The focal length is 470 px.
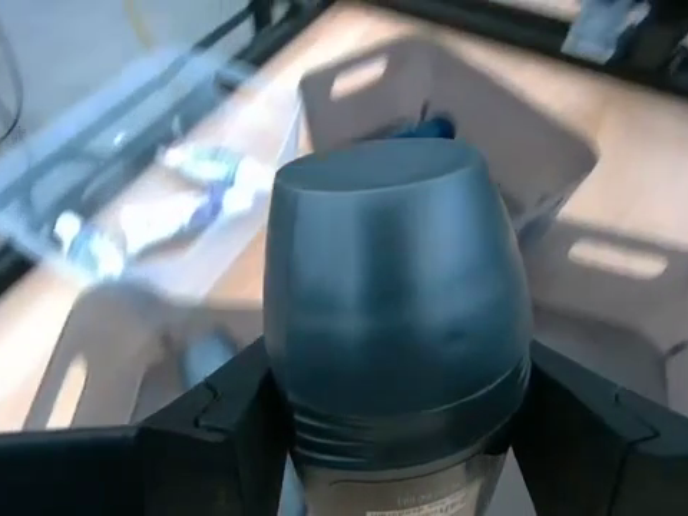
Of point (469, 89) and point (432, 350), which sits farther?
point (469, 89)

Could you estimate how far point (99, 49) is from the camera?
2.06 metres

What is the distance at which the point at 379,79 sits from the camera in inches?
16.13

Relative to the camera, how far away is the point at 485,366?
0.07m

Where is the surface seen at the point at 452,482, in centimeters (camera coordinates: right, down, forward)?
(1.9, 3.8, 7.8)

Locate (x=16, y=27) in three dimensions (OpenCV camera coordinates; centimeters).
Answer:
(-150.2, -105.6, 215.6)

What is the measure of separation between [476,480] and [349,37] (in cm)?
54.5

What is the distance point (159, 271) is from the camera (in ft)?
1.15

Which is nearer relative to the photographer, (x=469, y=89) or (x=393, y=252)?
(x=393, y=252)

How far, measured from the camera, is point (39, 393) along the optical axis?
0.22 metres

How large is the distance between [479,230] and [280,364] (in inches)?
1.56

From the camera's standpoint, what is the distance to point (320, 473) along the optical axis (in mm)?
80

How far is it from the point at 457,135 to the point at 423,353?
0.38 meters

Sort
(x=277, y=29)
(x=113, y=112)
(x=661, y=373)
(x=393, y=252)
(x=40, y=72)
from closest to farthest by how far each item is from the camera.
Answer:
(x=393, y=252), (x=661, y=373), (x=113, y=112), (x=277, y=29), (x=40, y=72)

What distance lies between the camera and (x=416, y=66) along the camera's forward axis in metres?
0.41

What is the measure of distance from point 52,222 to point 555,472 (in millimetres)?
385

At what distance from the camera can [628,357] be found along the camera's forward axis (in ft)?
1.02
